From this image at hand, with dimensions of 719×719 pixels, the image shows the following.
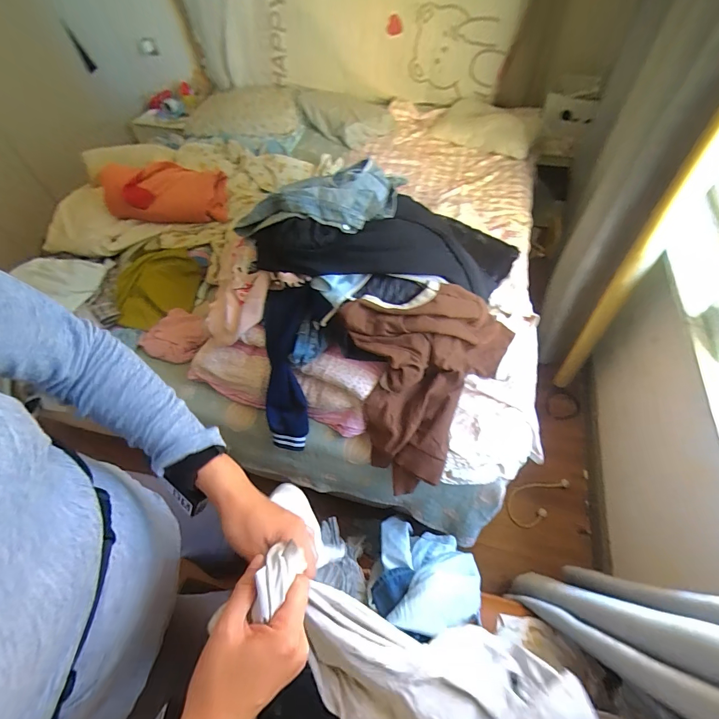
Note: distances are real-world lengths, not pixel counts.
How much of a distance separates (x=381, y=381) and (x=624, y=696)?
0.754 metres

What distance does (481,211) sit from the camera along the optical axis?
4.849ft

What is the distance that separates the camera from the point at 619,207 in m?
1.142

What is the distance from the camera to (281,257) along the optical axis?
0.840 m

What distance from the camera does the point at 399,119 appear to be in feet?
6.617

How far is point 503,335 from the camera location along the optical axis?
3.393 ft

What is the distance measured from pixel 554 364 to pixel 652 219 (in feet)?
2.140

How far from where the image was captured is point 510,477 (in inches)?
34.43

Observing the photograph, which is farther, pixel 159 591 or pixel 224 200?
pixel 224 200

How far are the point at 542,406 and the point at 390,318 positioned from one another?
1061 millimetres

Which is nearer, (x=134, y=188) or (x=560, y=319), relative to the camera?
(x=134, y=188)

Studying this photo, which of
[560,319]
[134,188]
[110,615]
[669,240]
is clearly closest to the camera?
[110,615]

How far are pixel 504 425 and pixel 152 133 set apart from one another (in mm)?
2325

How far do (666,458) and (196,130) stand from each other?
107.80 inches

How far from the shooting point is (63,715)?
0.310m

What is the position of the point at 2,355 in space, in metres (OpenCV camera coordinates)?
(-0.302, -0.003, 0.311)

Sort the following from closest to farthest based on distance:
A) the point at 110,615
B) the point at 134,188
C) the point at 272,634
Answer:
the point at 272,634
the point at 110,615
the point at 134,188

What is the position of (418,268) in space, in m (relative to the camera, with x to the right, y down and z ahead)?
(0.131, -0.204, 0.822)

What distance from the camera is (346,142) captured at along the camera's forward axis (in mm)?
1855

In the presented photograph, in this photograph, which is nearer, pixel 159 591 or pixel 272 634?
pixel 272 634

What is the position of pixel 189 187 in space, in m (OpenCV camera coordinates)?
(-0.610, -0.620, 1.322)

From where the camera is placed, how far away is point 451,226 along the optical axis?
4.267ft

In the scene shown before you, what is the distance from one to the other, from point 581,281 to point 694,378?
44.4 cm
